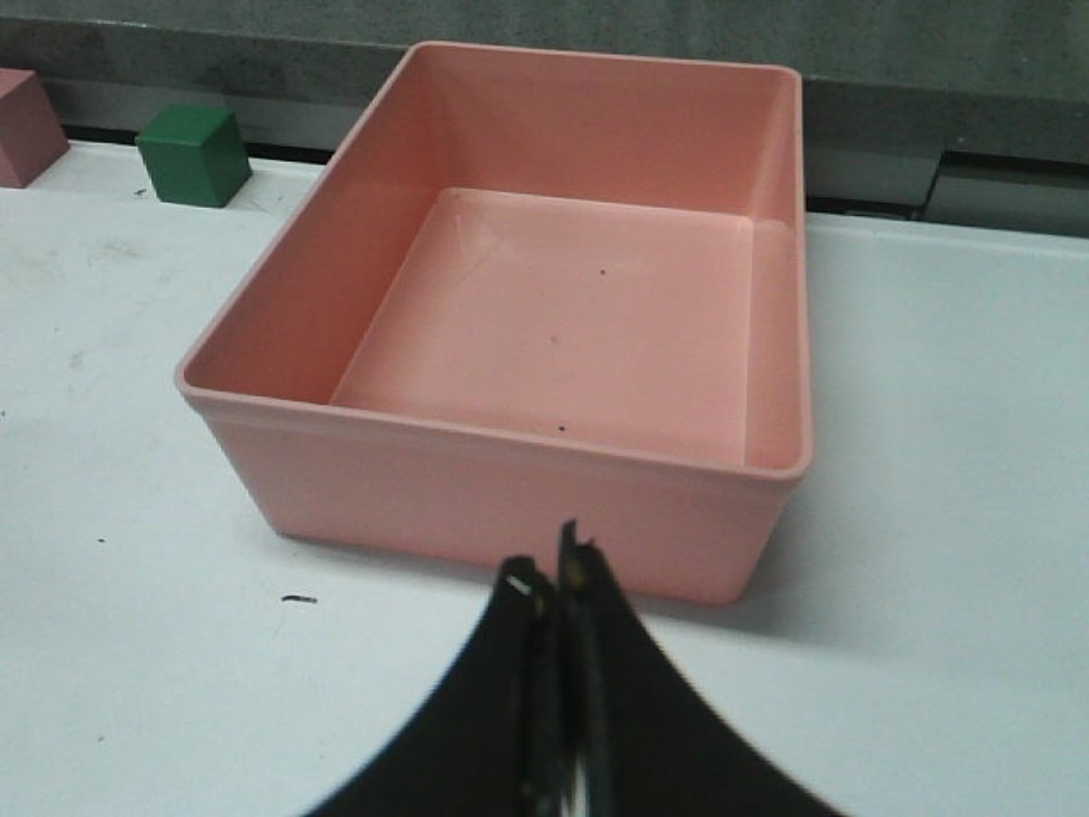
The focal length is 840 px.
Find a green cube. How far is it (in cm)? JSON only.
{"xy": [191, 145], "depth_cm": 55.2}
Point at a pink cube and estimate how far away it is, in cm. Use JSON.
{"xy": [31, 137], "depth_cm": 60.4}
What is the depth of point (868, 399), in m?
0.451
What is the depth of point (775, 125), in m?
0.513
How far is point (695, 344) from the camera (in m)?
0.480
